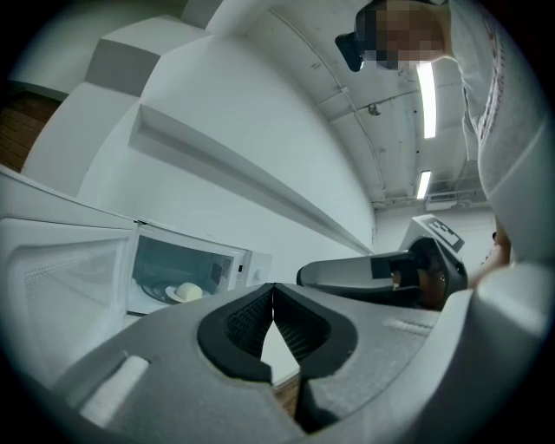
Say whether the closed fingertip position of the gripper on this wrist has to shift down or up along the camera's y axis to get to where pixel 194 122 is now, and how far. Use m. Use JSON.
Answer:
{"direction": "up", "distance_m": 0.516}

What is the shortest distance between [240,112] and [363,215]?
9.717 feet

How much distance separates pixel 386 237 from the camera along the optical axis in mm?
3408

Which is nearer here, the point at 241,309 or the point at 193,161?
the point at 241,309

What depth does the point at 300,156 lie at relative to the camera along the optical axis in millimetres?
1027

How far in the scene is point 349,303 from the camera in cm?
6.6

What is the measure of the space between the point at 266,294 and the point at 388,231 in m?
4.98

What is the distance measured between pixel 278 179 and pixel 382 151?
9.187 feet

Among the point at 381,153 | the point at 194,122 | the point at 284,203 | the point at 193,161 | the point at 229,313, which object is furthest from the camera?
the point at 381,153

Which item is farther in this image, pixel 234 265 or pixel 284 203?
pixel 284 203

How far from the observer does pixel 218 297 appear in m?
0.08

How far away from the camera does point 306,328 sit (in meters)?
0.07

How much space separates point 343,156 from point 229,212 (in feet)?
7.01

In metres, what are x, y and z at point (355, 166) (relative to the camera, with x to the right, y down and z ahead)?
(1.762, -1.144, 2.450)

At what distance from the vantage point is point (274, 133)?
83.6cm

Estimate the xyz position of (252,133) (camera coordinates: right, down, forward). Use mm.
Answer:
(-126, -530, 710)

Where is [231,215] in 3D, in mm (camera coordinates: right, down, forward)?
(-249, -26, 764)

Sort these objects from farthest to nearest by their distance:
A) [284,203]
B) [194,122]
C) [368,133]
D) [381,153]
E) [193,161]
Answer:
[381,153]
[368,133]
[284,203]
[193,161]
[194,122]

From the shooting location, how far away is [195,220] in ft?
2.04

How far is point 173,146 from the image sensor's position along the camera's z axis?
0.54 m

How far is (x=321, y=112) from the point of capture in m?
1.55

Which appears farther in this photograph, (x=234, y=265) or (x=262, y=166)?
(x=262, y=166)

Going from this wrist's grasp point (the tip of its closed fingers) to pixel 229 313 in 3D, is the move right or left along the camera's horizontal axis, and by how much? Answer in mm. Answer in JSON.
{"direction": "left", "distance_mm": 32}

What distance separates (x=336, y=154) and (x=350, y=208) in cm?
84.6

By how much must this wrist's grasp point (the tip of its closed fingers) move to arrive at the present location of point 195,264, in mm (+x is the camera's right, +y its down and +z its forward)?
(-369, 153, 429)

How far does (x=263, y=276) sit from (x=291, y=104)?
1486 millimetres

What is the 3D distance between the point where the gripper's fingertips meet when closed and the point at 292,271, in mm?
1079
